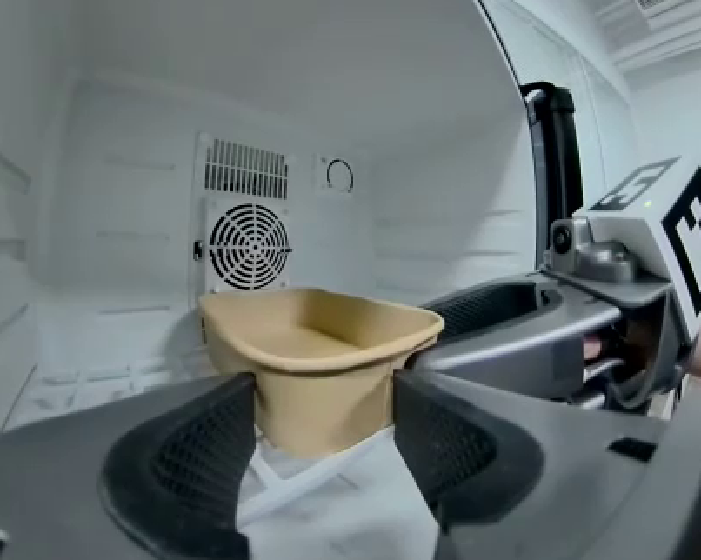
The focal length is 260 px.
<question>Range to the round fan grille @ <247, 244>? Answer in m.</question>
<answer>0.224 meters.</answer>
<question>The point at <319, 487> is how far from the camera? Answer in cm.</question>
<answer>26.2 centimeters.</answer>
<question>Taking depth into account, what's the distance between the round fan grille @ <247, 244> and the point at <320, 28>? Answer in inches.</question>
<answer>7.1 inches.</answer>
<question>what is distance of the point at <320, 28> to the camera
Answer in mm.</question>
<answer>117 millimeters.</answer>
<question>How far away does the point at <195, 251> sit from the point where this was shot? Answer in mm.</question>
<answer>196 millimeters.</answer>
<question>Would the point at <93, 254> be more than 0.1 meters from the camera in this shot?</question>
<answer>Yes.</answer>
